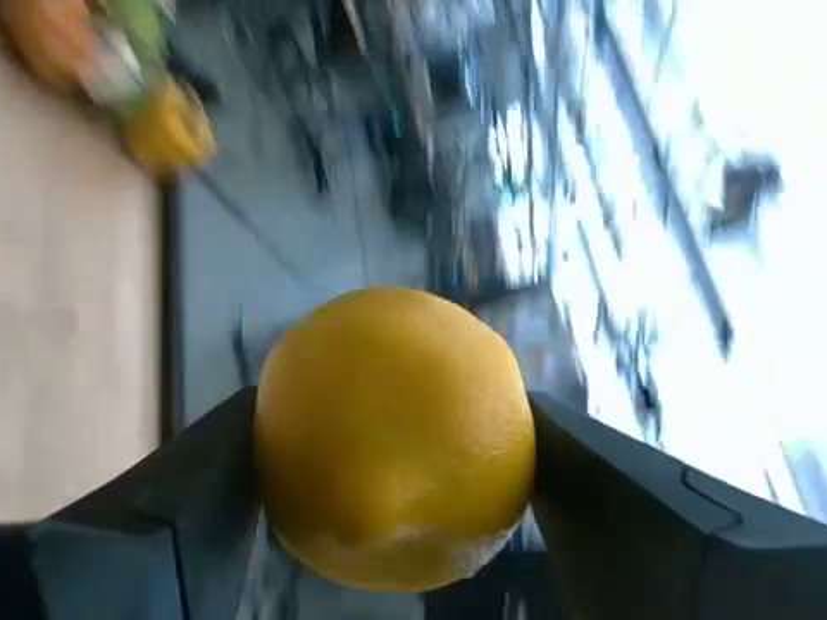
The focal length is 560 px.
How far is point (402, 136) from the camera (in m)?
4.275
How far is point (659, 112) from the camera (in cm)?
249.4
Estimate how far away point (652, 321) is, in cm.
246.7
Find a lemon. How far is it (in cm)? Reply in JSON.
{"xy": [397, 440], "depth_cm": 8.1}
